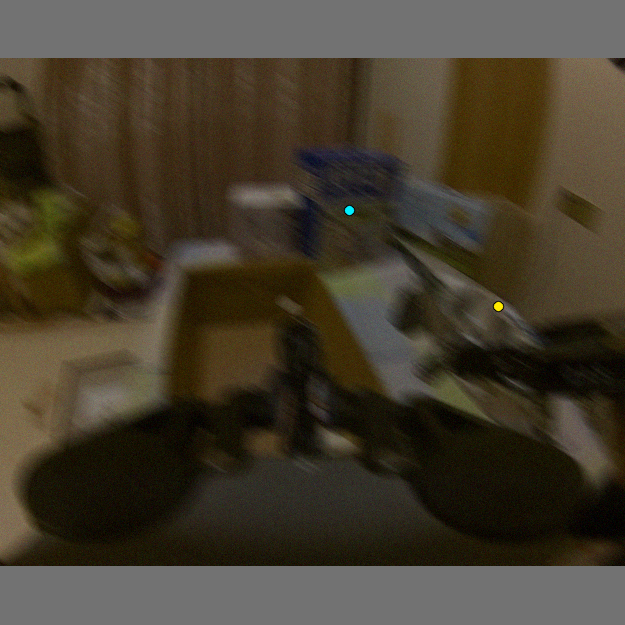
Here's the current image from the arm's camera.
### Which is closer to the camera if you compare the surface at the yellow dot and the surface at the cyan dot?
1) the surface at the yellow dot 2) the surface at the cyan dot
1) the surface at the yellow dot

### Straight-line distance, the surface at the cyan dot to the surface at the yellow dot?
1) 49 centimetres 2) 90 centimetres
1) 49 centimetres

